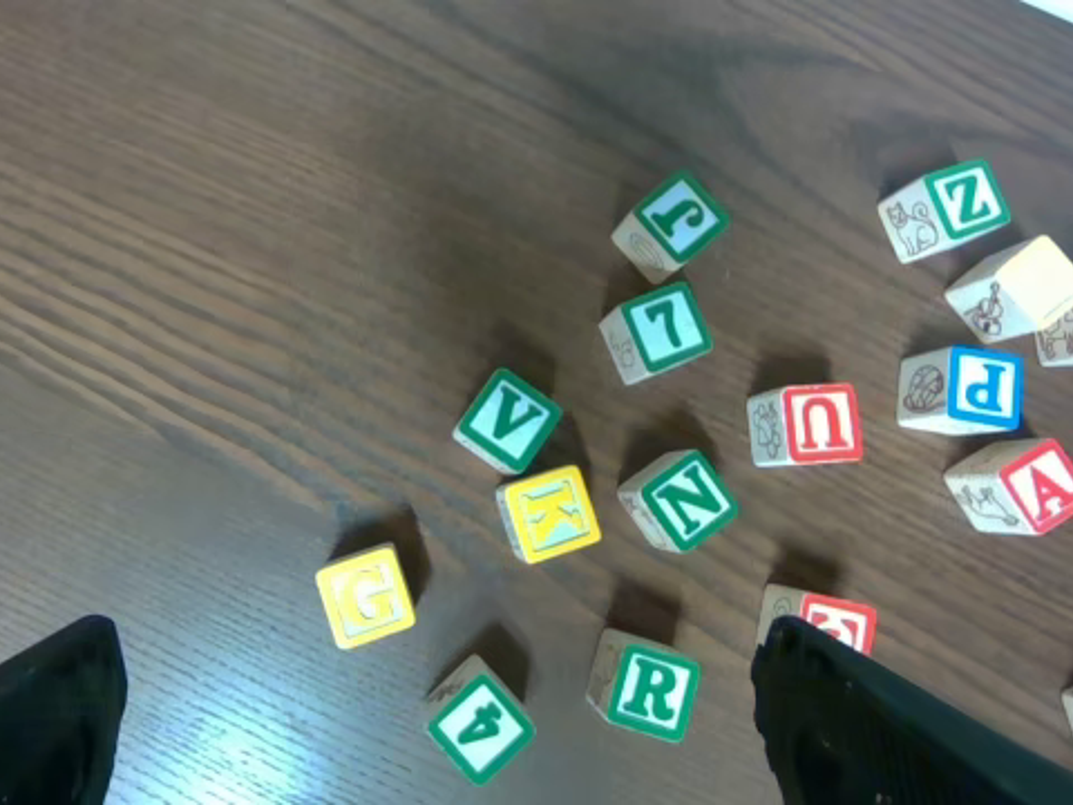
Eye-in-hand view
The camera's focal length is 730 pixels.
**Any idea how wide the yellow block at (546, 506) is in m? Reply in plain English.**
roughly 0.033 meters

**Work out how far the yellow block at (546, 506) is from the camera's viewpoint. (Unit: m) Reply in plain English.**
It's 0.272 meters away.

